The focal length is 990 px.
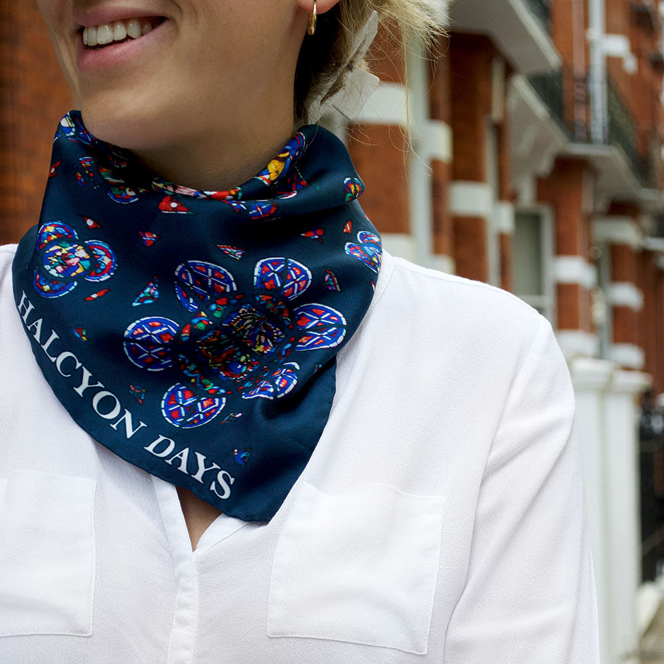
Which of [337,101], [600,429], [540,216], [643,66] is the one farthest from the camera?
[643,66]

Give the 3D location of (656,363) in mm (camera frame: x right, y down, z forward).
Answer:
(7667, 745, 23344)

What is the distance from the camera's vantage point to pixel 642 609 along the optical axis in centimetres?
721

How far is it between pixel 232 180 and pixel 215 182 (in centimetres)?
3

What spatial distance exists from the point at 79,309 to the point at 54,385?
110 mm

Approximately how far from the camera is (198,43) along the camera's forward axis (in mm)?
1306

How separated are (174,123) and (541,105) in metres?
11.6

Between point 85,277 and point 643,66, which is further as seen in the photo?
point 643,66

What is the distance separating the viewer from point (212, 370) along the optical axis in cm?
143

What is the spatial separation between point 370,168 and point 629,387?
91.0 inches

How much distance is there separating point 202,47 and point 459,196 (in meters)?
8.14

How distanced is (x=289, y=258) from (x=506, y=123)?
9409mm

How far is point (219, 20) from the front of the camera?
51.6 inches

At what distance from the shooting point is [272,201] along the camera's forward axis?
4.68 ft

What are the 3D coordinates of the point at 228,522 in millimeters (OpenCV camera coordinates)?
(-138, 253, 1308)

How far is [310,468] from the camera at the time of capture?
133 cm

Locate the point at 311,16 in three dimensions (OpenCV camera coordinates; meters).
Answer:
(-0.03, -0.48, 1.49)

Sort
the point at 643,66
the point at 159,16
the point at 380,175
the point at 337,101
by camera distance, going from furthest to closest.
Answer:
the point at 643,66, the point at 380,175, the point at 337,101, the point at 159,16

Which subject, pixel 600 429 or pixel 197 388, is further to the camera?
pixel 600 429

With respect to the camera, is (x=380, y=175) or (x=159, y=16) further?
(x=380, y=175)

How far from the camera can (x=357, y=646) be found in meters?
1.27

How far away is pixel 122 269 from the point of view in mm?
1408

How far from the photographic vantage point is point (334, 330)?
140 centimetres
